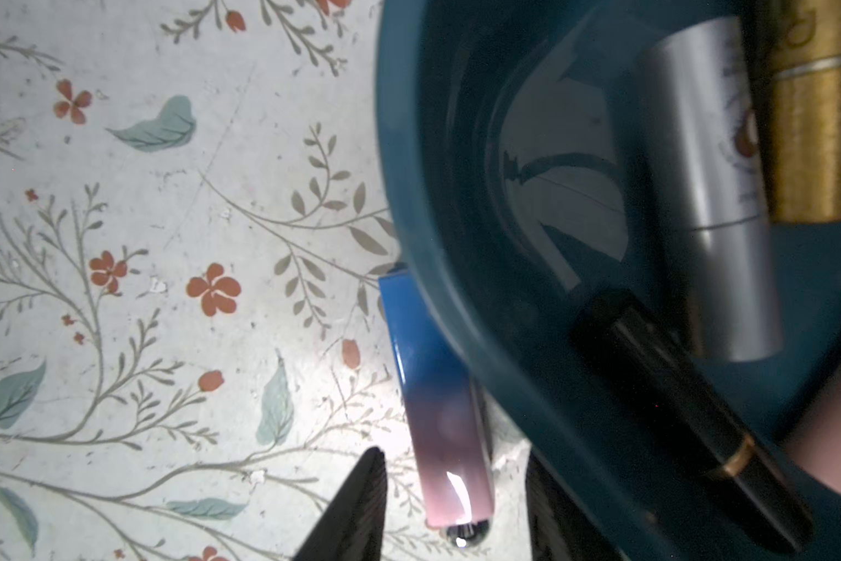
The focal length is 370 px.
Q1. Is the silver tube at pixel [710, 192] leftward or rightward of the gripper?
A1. right

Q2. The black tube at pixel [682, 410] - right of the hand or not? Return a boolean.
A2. True

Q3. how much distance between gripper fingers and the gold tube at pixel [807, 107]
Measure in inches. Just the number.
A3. 4.7

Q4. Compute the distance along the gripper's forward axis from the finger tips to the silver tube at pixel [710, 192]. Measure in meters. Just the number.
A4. 0.022

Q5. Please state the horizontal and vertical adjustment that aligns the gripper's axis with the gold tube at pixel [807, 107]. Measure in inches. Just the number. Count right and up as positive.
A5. 3.2, 3.1

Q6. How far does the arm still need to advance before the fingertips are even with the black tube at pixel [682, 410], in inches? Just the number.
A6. 0.3

